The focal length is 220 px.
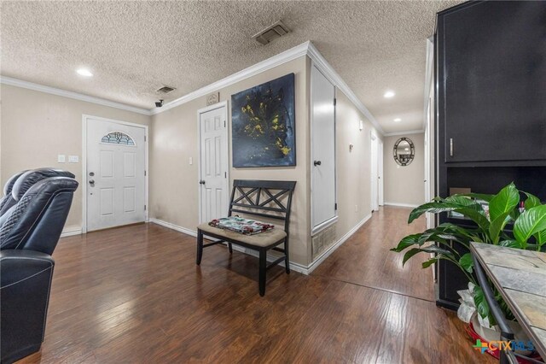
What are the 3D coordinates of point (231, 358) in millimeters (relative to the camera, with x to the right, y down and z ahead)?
(-231, 981, 1213)

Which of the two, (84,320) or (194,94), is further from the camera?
(194,94)

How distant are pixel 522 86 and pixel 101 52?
356cm

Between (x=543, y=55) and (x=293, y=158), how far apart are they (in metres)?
1.78

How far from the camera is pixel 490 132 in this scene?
4.68 ft

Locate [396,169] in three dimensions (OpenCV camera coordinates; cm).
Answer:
(363, -36, 641)

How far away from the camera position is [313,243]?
2.32 meters

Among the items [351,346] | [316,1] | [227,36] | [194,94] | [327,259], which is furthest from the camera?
[194,94]

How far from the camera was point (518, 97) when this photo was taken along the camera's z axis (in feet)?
4.41

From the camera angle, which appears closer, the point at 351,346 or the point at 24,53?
the point at 351,346

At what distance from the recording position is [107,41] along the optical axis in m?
2.10

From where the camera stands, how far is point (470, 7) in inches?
58.5

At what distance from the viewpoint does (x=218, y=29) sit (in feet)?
6.27

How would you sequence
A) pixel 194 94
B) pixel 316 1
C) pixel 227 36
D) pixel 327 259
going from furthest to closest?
1. pixel 194 94
2. pixel 327 259
3. pixel 227 36
4. pixel 316 1

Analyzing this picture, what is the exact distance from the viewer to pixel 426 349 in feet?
4.16

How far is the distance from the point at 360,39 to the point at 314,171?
4.29 ft

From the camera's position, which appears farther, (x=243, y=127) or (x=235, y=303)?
(x=243, y=127)

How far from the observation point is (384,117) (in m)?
4.89

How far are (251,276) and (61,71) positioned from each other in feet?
11.3

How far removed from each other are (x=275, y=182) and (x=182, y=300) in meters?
1.38

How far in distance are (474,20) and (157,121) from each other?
15.3 feet

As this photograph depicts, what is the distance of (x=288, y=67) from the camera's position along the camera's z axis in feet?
7.51

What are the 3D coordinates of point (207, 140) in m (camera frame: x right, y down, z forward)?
(-0.98, -0.62, 3.27)
